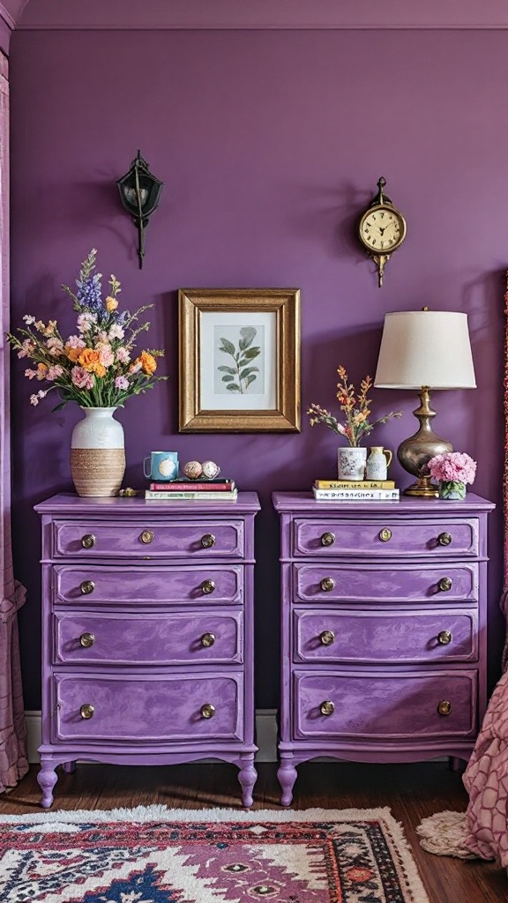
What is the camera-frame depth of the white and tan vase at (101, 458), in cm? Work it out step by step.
Opposite edges: (98, 407), (97, 497)
Real size across the view: about 32.4 cm
Apparent size = sqrt((98 - 97)^2 + (497 - 407)^2) = 90 px
Focal length: about 870 px
Depth = focal length * real size / apparent size = 870 * 32.4 / 90 = 313.2 cm
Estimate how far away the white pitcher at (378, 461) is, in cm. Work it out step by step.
Opposite edges: (379, 446), (379, 481)
Real size across the view: about 12.6 cm
Apparent size = 481 - 446 = 35 px
Depth = focal length * real size / apparent size = 870 * 12.6 / 35 = 313.2 cm
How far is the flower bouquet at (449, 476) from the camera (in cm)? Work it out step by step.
Opposite edges: (427, 467), (477, 467)
Real size across the view: about 17.3 cm
Apparent size = 477 - 427 = 50 px
Depth = focal length * real size / apparent size = 870 * 17.3 / 50 = 301.0 cm
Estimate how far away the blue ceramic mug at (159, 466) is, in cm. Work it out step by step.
Opposite edges: (143, 466), (179, 466)
Real size across the view: about 13.0 cm
Apparent size = 179 - 143 = 36 px
Depth = focal length * real size / apparent size = 870 * 13.0 / 36 = 314.2 cm
